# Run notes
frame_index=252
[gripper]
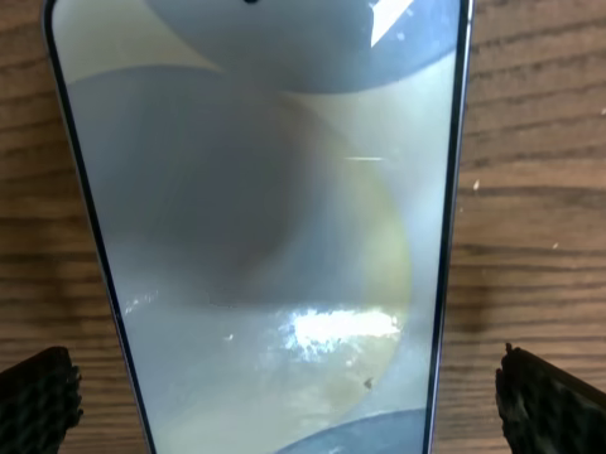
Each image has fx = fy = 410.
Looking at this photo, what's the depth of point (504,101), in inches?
I'd say 3.4 inches.

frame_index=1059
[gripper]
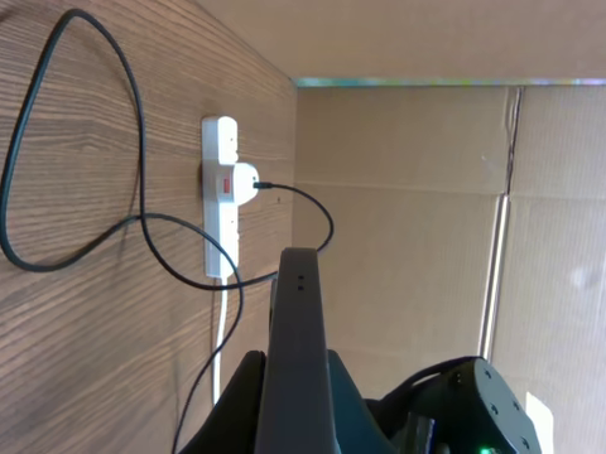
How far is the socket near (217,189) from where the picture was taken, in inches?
It's roughly 19.2 inches from the lens.

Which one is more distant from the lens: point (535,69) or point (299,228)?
Point (299,228) sits farther back.

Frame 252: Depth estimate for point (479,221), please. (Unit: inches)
About 3.8 inches from the camera.

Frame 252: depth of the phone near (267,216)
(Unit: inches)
It's about 3.4 inches away.

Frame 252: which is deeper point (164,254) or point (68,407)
My answer is point (164,254).

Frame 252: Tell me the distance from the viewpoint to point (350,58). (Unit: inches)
Close to 3.0 inches.

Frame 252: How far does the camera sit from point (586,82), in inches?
Close to 3.4 inches.

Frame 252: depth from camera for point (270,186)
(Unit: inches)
Looks like 3.3 inches.

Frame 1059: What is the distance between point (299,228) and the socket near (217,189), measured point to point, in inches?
About 19.0 inches apart.

